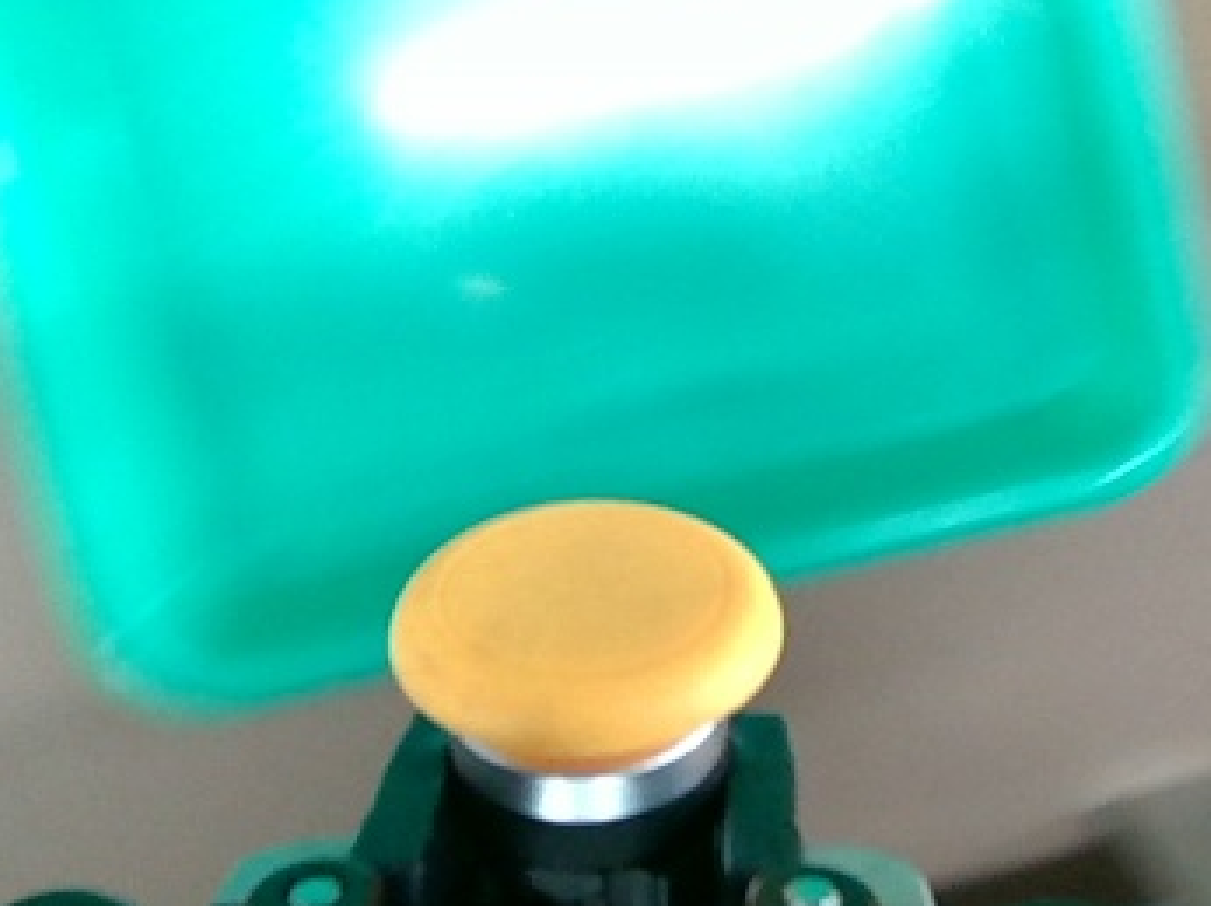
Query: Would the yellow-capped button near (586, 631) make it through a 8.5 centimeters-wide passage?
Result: yes
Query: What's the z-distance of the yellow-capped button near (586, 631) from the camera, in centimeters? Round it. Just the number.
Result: 13
